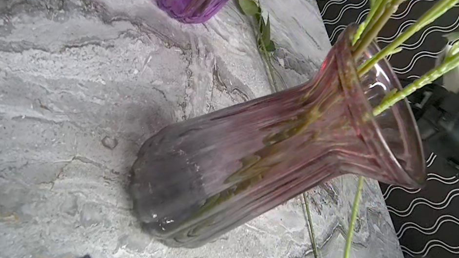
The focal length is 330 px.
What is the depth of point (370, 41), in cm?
17.6
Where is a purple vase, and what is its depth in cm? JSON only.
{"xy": [226, 164], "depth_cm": 22.6}
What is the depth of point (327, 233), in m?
0.489
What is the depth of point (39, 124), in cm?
24.4
